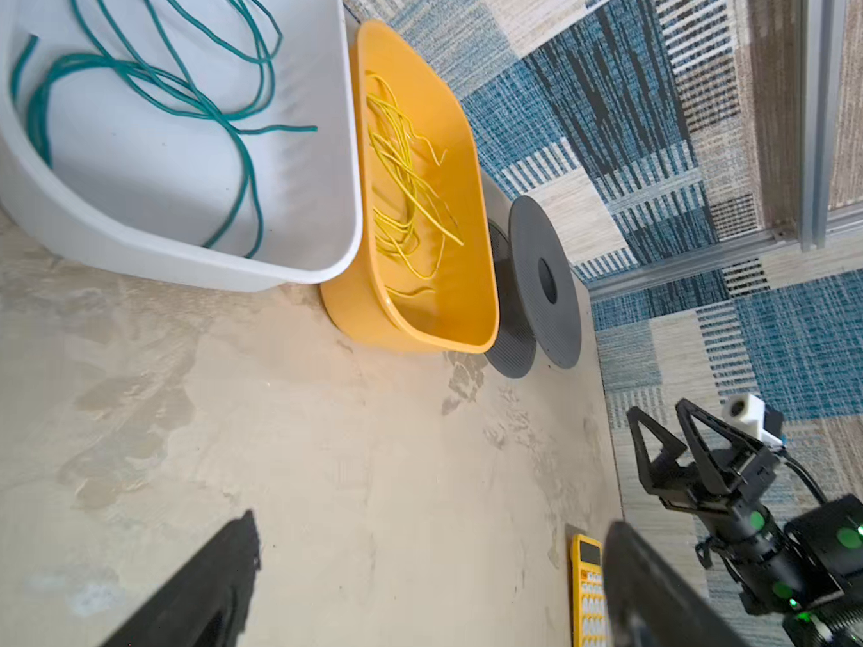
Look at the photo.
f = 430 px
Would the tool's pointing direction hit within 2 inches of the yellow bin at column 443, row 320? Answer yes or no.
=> no
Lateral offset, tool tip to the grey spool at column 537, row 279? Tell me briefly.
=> 4.9 inches right, approximately.
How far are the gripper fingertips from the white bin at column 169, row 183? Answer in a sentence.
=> It's 9.0 inches.
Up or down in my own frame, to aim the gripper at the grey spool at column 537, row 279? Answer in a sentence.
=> Shift down.
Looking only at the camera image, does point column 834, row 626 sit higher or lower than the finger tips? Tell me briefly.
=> In the camera image, point column 834, row 626 appears lower than the finger tips.
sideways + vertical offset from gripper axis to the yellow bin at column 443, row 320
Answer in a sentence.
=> Move 0.7 inches right and 4.2 inches down.
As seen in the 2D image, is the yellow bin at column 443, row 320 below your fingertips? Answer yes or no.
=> No.
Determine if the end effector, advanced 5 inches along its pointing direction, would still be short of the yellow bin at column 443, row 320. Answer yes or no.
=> yes
